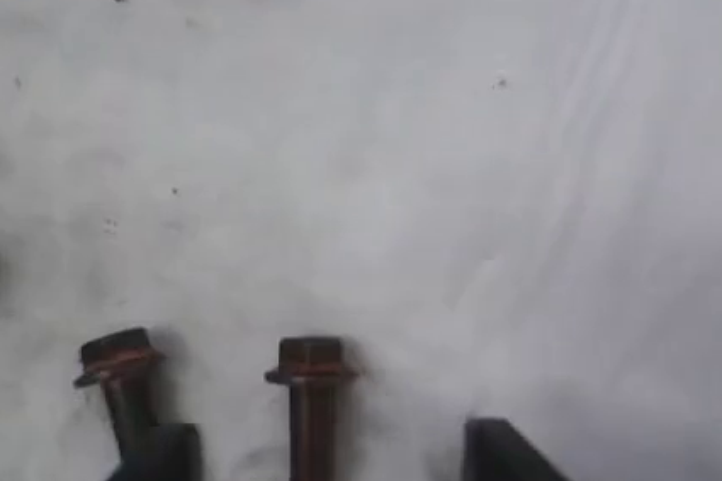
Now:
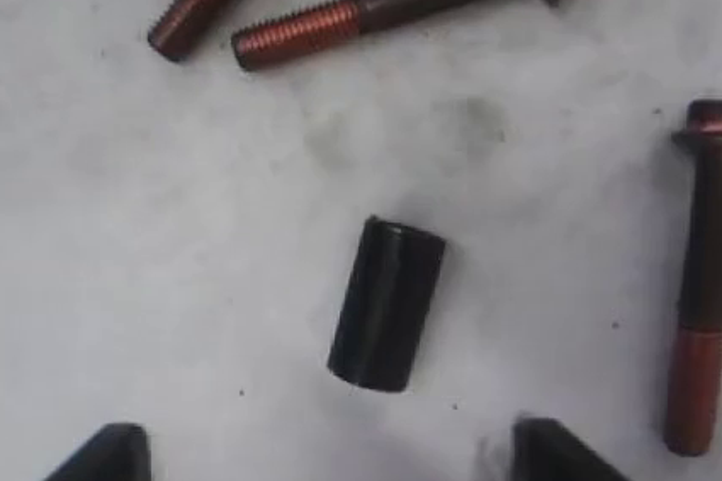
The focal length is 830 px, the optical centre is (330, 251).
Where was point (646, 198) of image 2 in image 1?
[100, 433]
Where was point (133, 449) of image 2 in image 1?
on the gripper
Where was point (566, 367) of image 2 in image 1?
out of view
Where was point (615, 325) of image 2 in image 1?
out of view
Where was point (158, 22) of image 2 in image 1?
out of view
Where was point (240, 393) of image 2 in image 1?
out of view
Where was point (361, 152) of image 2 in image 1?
out of view
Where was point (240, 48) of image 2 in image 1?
out of view
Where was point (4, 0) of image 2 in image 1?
out of view
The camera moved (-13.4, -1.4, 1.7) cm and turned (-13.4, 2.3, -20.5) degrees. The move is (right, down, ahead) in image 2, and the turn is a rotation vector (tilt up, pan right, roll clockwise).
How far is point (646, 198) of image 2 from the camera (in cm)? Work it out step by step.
Match in image 1: (100, 433)
Lens distortion: small
Corrected for the turn = (100, 433) rotated by (13.4, -2.3, 20.5) degrees = (52, 144)
Disparity in x = 52 - 646 = -594 px
Pixels from centre = 52 - 330 = -278 px
Depth = (focal length · move right - pixels from centre · move ahead) / disparity = (830 · (-13.4) - (-278) · 1.7) / (-594) = (-11122 - (-472.6)) / (-594) = -10649.4 / (-594) = 17.9 cm
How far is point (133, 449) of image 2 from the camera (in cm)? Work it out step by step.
Match in image 1: it moves with the camera, so can't triangulate
Depth ≈ 10.6 cm
